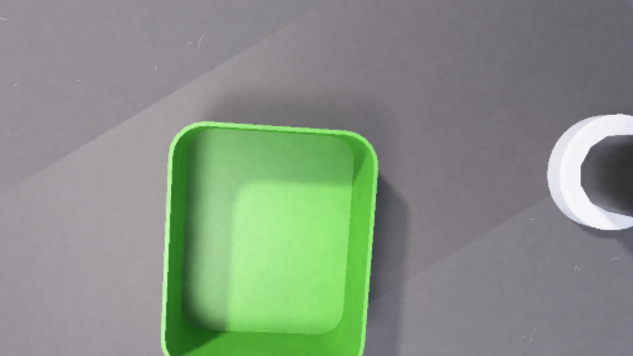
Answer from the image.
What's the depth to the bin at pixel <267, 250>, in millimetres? roughly 405 millimetres
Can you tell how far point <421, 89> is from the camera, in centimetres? roughly 41.3 centimetres
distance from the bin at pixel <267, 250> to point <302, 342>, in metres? roughly 0.075 metres
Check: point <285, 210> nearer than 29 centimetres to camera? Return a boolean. false
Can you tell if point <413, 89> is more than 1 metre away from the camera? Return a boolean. false
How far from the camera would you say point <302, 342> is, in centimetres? roughly 39.3 centimetres
